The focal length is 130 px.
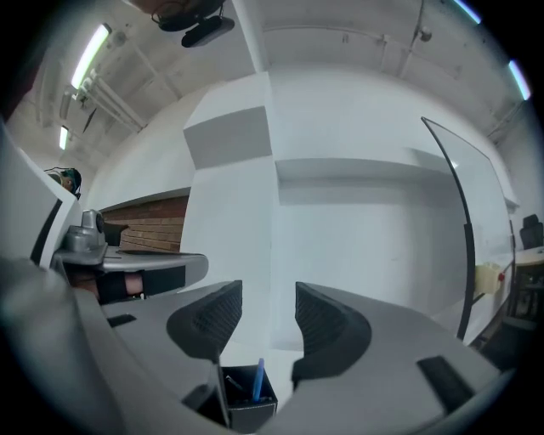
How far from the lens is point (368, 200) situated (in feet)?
1.844

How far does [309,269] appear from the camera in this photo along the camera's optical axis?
1.773ft

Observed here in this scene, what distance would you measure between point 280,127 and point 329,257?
69.0cm

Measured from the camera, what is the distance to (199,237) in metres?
0.478

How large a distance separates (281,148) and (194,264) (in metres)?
0.583

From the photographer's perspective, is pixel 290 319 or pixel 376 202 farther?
pixel 376 202

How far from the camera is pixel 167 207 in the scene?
81.0 centimetres

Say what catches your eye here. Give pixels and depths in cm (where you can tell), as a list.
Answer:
- container (246, 401)
- white wall (356, 221): 55.1 cm
- blue handle (257, 380)

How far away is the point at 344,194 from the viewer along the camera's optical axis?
59.3 centimetres

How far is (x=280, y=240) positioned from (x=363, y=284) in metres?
0.445

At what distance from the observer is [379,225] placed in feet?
1.712

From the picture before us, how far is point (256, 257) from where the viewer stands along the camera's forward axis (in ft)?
1.348

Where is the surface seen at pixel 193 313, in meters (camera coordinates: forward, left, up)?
(0.049, 0.038, -0.047)

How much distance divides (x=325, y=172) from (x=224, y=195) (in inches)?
19.14

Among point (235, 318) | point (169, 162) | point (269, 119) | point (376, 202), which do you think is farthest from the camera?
point (169, 162)

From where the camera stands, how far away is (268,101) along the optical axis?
1.527 feet

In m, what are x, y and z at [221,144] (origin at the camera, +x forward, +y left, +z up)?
(0.503, 0.216, 0.323)
